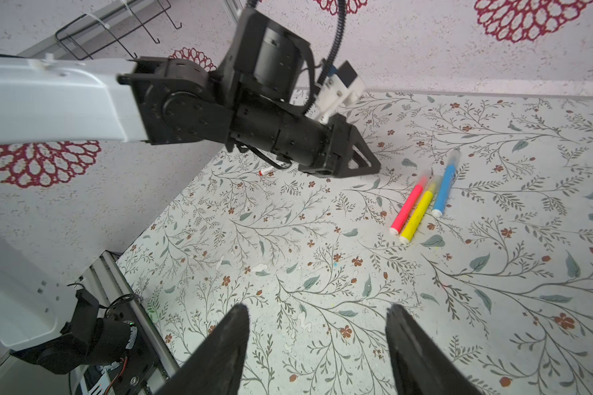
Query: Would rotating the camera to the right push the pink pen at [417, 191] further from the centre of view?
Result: no
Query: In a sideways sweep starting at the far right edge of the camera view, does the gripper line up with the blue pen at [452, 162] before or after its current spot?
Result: before
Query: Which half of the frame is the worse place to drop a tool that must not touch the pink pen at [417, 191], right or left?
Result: right
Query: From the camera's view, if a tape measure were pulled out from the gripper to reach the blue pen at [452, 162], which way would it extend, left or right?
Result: right
